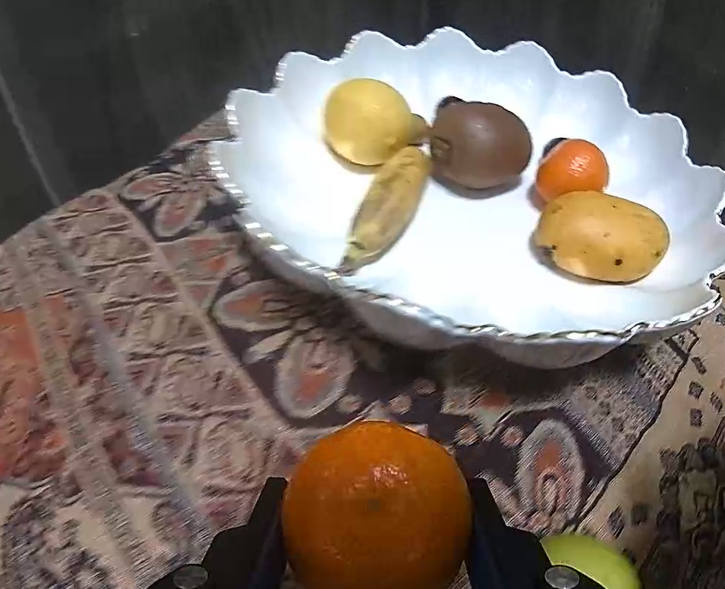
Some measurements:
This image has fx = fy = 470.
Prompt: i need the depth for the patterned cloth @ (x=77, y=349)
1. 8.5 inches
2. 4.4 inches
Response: 1

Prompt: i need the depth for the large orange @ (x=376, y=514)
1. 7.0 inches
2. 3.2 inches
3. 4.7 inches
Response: 2

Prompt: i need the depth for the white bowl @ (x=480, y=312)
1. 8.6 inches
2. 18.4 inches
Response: 1

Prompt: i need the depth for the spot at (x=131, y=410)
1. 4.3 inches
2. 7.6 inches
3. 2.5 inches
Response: 2

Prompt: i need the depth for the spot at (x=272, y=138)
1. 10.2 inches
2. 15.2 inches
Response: 1

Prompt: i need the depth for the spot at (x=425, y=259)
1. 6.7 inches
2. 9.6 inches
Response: 2

